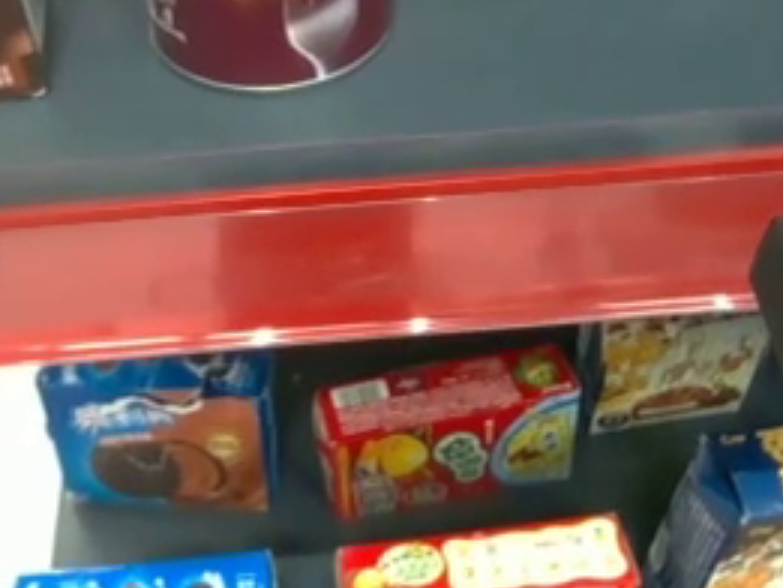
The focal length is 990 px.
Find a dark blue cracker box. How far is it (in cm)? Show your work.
Location: (157, 421)
Endpoints: (51, 440), (270, 429)
Apparent span = √((270 - 51)² + (440 - 429)²) = 219 px
True span ≈ 14.0 cm
Depth = focal length × true span / apparent span = 990 × 14.0 / 219 = 63.3 cm
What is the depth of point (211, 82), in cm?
25.2
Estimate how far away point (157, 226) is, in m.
0.23
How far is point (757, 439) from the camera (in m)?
0.47
